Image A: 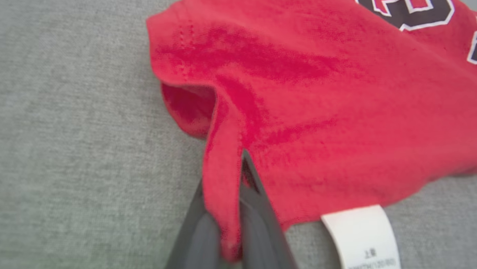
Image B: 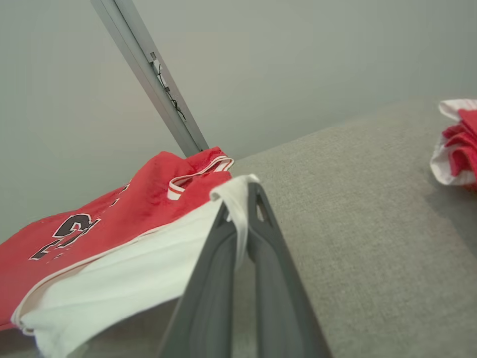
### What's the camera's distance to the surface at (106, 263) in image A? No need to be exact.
7 cm

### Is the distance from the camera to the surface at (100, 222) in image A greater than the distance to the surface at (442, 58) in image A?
No

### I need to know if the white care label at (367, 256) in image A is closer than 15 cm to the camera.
Yes

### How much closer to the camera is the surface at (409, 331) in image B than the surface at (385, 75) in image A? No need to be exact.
3 cm

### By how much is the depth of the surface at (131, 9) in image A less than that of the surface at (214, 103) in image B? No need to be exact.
41 cm

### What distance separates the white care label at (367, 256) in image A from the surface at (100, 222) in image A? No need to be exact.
9 cm

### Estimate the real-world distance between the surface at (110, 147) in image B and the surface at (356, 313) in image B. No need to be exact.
61 cm

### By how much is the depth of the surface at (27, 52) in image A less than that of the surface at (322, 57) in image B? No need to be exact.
39 cm

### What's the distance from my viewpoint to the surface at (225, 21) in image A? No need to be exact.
12 cm

